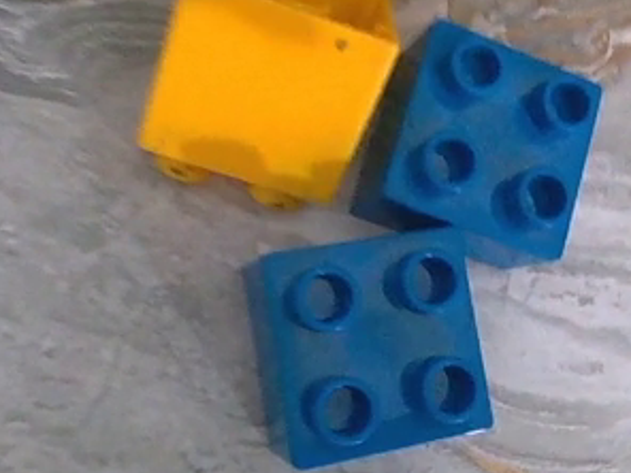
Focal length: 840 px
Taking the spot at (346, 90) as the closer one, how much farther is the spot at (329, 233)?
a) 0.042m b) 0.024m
b
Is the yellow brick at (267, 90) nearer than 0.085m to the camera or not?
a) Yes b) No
b
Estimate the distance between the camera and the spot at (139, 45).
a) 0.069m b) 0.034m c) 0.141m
c
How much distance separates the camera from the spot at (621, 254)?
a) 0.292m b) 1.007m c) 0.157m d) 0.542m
c
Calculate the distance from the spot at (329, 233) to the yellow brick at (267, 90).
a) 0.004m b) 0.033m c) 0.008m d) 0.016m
b
